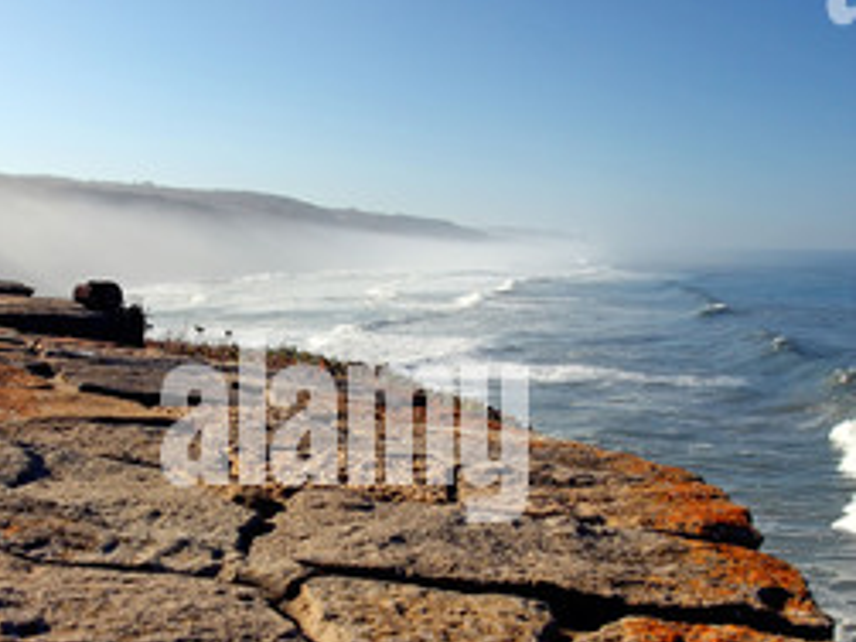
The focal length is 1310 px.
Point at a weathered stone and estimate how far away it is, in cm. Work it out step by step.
Position in the image: (537, 565)
Edges: (264, 537), (816, 606)
Size in the image = sqrt((816 - 264)^2 + (606 - 537)^2) = 556 px
Physical size: about 50.0 cm
Depth = focal length * physical size / size in the image = 1310 * 50.0 / 556 = 117.8 cm
